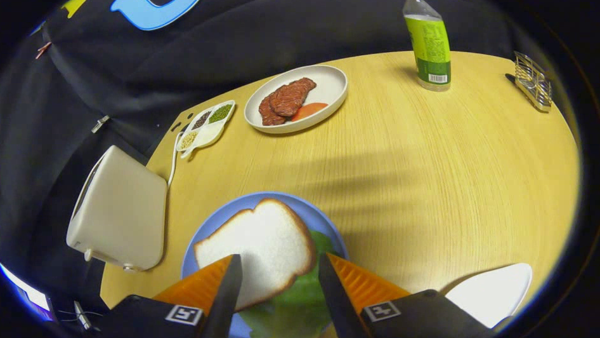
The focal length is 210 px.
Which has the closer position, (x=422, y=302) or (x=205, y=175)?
(x=422, y=302)

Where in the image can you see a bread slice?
(259, 246)

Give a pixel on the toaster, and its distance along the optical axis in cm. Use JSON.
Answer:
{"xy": [120, 211], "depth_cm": 22.0}

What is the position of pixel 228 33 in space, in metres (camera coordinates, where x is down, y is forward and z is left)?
(-0.429, 0.430, 0.181)

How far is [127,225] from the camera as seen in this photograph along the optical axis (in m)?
0.222

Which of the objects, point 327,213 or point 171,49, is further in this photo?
point 171,49

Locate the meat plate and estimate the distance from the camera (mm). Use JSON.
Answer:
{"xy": [329, 93], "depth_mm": 356}

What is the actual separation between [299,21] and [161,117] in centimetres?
71.5

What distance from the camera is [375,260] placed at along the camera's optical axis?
0.568 ft

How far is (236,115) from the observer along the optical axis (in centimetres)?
44.2

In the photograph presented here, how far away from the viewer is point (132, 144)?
757 mm

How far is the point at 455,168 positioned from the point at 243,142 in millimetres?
335

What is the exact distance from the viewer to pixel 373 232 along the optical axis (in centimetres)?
19.2

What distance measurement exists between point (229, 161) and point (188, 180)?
0.106m

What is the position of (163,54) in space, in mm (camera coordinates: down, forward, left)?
(-438, 468, 428)

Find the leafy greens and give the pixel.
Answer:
(294, 312)

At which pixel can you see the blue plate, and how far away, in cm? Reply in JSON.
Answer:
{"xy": [209, 225], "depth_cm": 23.0}

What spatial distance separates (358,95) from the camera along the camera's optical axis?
0.330 metres

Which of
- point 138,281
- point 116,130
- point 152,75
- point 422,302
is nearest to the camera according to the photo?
point 422,302

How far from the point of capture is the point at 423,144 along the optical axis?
228 mm

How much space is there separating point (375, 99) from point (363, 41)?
0.290 metres

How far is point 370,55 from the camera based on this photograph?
1.338ft
